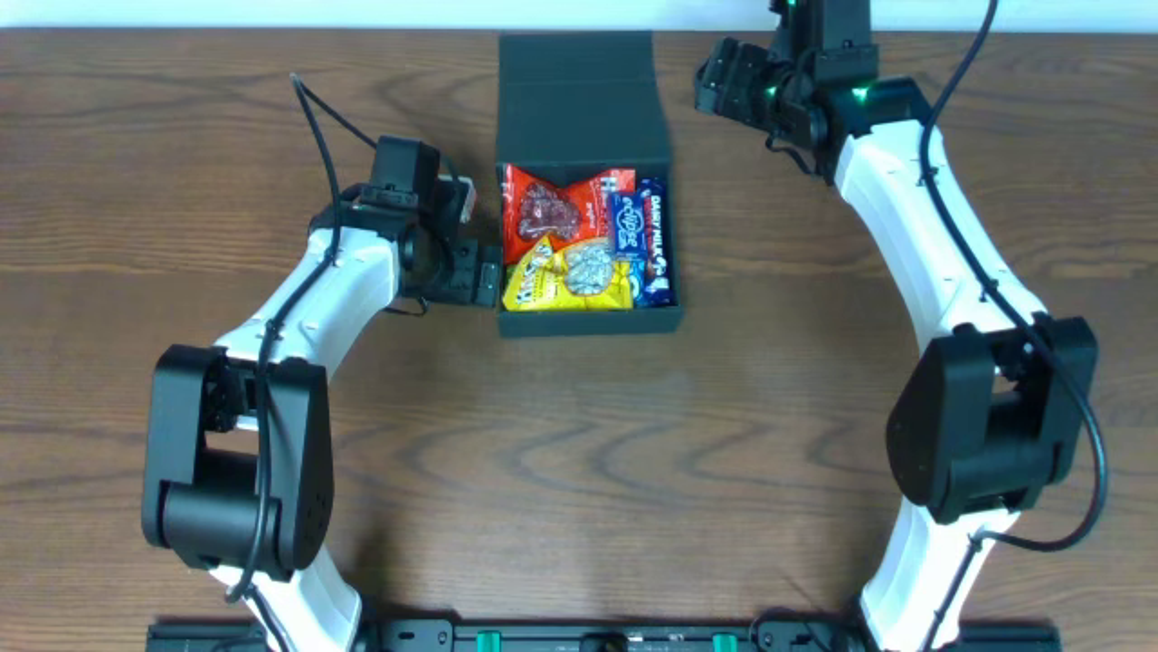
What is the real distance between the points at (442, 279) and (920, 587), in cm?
49.3
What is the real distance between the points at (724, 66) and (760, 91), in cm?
4.7
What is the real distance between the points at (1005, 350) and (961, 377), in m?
0.055
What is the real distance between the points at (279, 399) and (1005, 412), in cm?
43.2
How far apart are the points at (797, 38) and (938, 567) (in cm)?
41.2
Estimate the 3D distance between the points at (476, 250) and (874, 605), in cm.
47.9
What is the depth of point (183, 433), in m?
0.466
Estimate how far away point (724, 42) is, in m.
0.749
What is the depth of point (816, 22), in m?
0.636
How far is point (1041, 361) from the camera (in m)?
0.505
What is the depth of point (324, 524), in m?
0.522
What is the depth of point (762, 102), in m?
0.731
